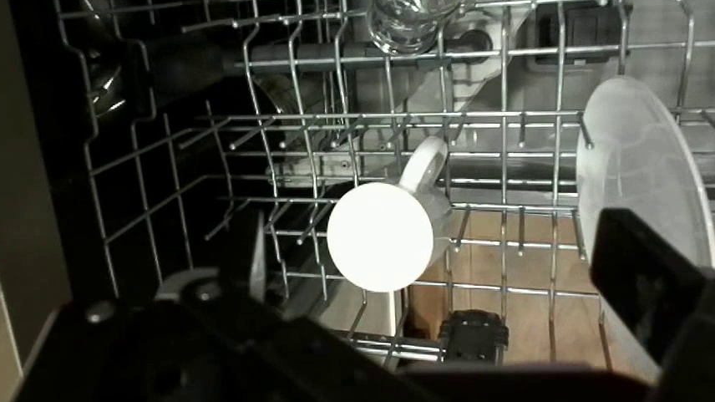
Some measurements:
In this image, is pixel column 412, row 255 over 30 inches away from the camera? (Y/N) N.
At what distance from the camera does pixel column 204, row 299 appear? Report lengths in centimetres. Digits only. 11.2
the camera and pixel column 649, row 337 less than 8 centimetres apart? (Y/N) N.
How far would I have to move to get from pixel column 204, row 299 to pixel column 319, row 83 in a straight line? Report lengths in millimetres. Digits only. 446
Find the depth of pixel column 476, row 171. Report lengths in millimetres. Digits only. 553
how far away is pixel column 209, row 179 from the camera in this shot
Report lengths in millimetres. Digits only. 609
